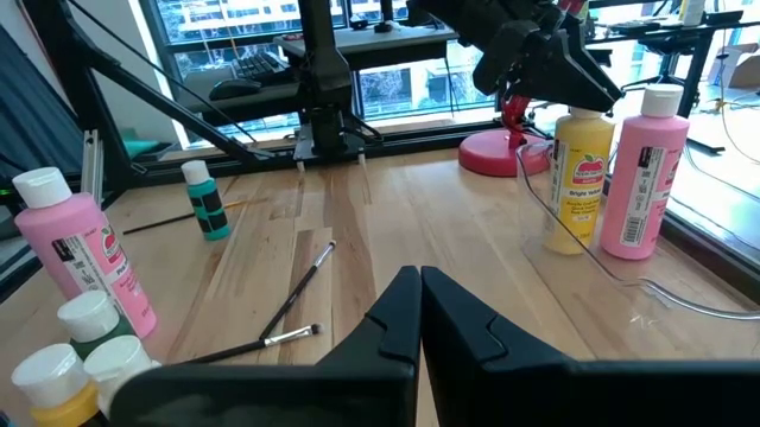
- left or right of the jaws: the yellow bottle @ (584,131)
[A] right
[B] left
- A
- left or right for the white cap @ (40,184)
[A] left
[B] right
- A
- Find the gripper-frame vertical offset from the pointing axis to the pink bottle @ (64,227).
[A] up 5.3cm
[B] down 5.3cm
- B
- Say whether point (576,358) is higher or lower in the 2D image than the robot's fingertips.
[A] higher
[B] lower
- B
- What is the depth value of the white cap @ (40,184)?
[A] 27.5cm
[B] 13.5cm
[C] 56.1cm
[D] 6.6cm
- A
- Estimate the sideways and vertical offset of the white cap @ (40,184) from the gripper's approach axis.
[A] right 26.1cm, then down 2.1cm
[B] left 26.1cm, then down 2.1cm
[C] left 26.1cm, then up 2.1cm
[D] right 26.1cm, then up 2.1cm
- B
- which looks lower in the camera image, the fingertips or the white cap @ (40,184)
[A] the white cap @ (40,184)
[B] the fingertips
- B
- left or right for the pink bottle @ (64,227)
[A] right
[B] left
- B
